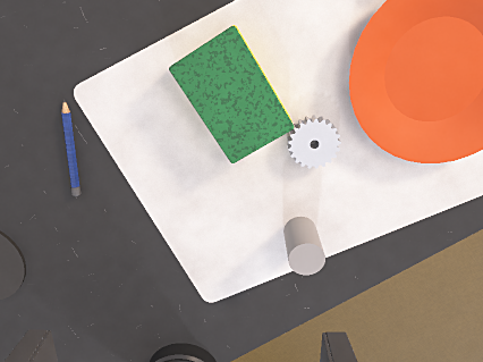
Q: Determine if the end effector, advanced 500 millimetres along its pointing direction, would still be short of the pencil at pixel (x=70, y=150).
A: no
Q: Quick check: fingertips to the gear at pixel (x=319, y=148), along the approach axis, how far?
A: 247 millimetres
Q: Report the distance the sponge at pixel (x=232, y=94) lies ahead of the fingertips along the gripper's heading.
A: 227 millimetres
Q: To aim at the sponge at pixel (x=232, y=94), must I shift up or down in what my camera sees?
A: up
